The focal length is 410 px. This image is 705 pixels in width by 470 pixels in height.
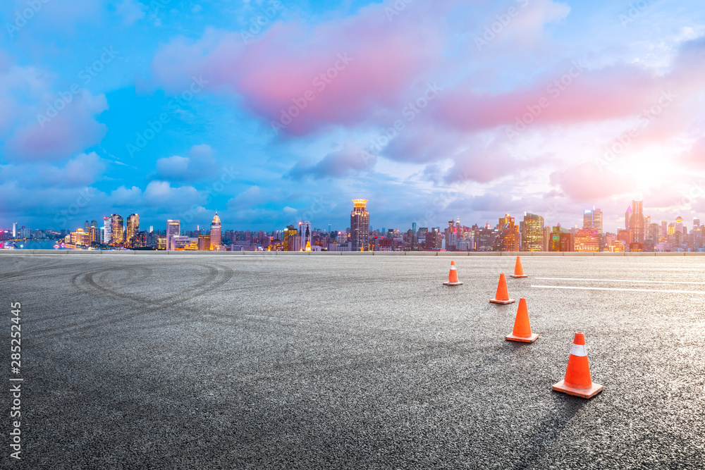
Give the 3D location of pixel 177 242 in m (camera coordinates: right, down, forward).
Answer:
(-17.50, 0.77, 41.00)

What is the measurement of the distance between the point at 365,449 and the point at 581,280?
11.8 metres

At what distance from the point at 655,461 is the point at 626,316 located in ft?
17.5

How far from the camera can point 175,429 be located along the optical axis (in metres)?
3.22

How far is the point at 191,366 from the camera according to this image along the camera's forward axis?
15.6 feet

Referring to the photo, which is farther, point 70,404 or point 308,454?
point 70,404

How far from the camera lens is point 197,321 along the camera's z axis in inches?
280

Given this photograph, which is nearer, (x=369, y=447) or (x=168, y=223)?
(x=369, y=447)

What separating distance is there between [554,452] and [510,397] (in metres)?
0.93

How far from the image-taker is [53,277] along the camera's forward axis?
13.7m

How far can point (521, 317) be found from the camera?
5727 mm

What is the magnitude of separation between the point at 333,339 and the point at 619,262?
1956 cm

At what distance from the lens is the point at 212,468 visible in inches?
106

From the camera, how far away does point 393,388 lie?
4.00 metres

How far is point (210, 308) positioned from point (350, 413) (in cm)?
559

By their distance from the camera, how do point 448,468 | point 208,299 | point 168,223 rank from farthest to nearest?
point 168,223
point 208,299
point 448,468

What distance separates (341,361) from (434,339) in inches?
62.8

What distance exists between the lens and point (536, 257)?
23703 millimetres

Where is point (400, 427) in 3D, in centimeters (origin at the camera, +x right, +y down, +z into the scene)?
(37, 151, 322)

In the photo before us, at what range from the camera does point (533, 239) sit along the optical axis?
38.9 metres

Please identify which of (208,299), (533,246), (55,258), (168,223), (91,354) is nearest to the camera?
(91,354)

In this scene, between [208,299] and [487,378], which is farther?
[208,299]

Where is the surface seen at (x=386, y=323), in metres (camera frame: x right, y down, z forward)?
(0.57, 1.46, 6.80)
